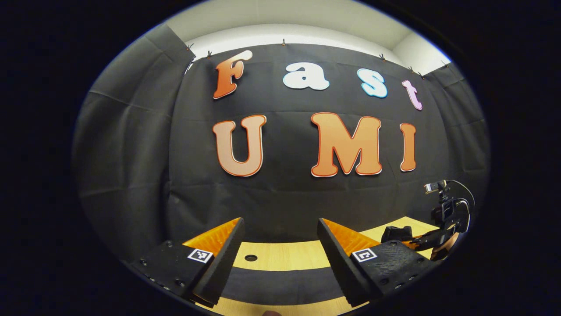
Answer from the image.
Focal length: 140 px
Question: In three-dimensional space, how far apart are the wooden bench located at (280, 256) and the surface at (320, 165)? Roughly is fine.
Answer: It's about 50 cm.

Question: What's the straight distance from the surface at (254, 209) over to the surface at (394, 196)? Roughly is fine.
Answer: It comes to 77 cm.

Question: Q: distance between the surface at (352, 192) and the surface at (391, 168)? Roughly is fine.
Answer: Around 28 cm.

Question: Quick one: depth of the surface at (226, 105)? Roughly is fine.
Answer: Maybe 65 cm.

Question: Compared with the wooden bench located at (280, 256), is the surface at (394, 196) closer to the camera?
Answer: Nope.

Question: Determine whether the surface at (391, 168) is positioned at a distance of less than 120 cm from the camera.
Answer: Yep.

Question: Not the pixel distance, the real one: how far is the surface at (226, 105) from the surface at (335, 103)? Roughly is fine.
Answer: It's about 56 cm.

Question: Check whether the distance from the camera to the surface at (320, 165) exceeds 20 cm.
Answer: Yep.

